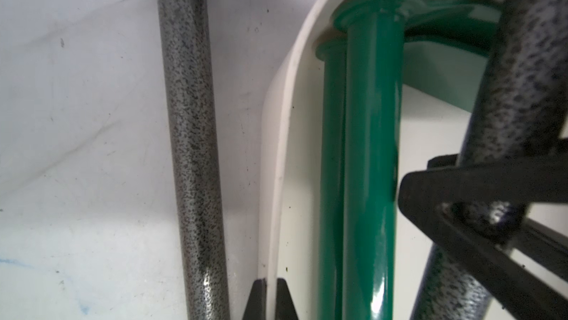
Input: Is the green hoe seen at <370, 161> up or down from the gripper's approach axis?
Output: up
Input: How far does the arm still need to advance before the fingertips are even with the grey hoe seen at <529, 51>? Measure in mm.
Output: 14
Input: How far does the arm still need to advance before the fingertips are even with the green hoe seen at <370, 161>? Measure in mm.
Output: 22
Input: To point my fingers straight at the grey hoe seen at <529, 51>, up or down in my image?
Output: up
